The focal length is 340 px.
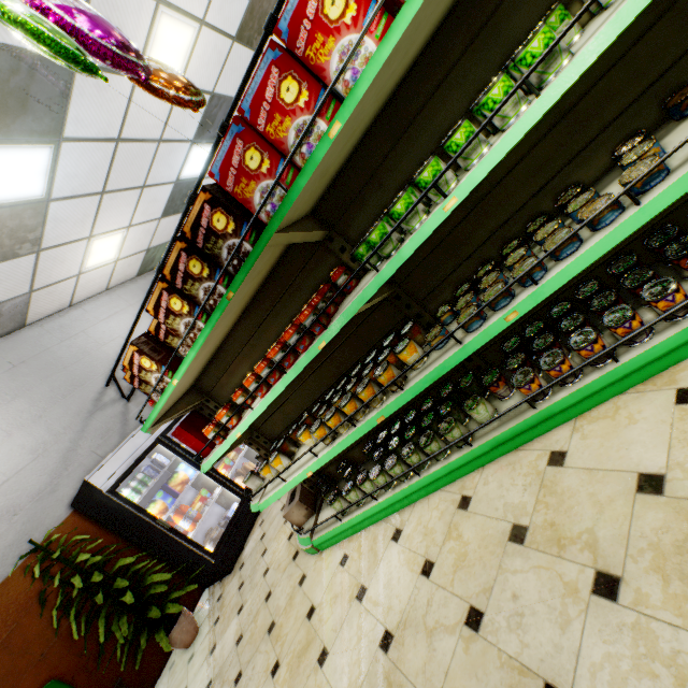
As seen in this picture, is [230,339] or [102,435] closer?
[230,339]

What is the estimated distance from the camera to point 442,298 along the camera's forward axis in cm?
235

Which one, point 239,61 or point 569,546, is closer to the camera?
point 569,546

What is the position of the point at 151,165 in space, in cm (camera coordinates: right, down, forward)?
(-327, -303, 583)

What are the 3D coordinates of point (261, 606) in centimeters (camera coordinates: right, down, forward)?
(-81, 260, 340)

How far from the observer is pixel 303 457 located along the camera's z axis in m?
2.88

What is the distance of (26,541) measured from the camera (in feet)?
14.4

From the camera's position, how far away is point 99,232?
5910mm

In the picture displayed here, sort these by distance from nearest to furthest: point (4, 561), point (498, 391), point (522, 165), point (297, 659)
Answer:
point (522, 165), point (498, 391), point (297, 659), point (4, 561)

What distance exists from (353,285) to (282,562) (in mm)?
3155

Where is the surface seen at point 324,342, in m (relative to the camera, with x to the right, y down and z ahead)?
(-0.12, -0.01, 2.01)

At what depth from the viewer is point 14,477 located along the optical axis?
4684 mm

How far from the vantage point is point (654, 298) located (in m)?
1.59

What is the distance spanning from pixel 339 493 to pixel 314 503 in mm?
754

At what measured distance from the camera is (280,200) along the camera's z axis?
1.74 metres

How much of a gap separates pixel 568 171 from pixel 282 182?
5.01 ft

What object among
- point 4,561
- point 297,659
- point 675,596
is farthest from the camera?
point 4,561

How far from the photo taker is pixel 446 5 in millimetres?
1527

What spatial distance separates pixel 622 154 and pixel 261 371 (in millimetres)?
2279

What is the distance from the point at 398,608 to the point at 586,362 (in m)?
1.75

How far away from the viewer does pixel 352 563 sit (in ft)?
8.77

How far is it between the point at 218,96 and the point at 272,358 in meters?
6.01

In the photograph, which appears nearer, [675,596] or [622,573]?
[675,596]
